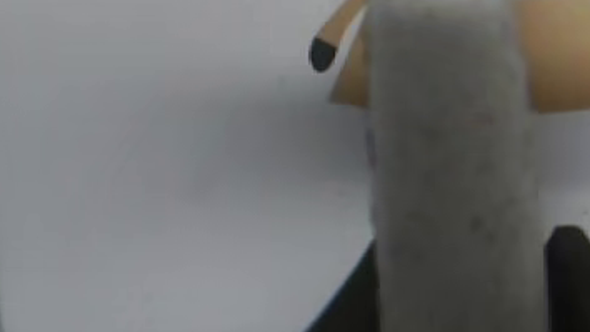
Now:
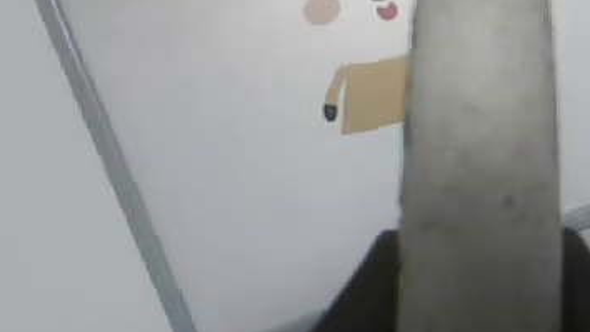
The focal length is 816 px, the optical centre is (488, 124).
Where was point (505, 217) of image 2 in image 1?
moved
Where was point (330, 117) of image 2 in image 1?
[320, 66]
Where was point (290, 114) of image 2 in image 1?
[253, 35]
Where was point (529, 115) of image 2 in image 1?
moved
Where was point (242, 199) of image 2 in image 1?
[130, 146]
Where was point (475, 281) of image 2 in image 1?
moved
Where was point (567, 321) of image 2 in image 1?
on the gripper
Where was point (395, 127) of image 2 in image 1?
hidden
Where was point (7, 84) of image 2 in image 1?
out of view
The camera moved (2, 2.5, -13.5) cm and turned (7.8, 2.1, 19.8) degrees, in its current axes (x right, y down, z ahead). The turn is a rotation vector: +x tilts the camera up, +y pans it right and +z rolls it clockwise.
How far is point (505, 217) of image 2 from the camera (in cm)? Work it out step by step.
Same point in image 1: it moved, so can't triangulate
Depth by eye: about 8.6 cm
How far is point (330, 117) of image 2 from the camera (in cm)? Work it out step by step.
Same point in image 1: (320, 66)
Lens distortion: small
Corrected for the turn = (320, 66) rotated by (-7.8, -2.1, -19.8) degrees = (298, 241)
Shift in y = 241 - 117 = 124 px
Pixels from centre = 241 - 124 = 117 px
Depth = (focal length * move down - pixels from centre * move ahead) / shift = (816 * 2.5 - 117 * (-13.5)) / 124 = (2040 - (-1579.5)) / 124 = 3619.5 / 124 = 29.2 cm
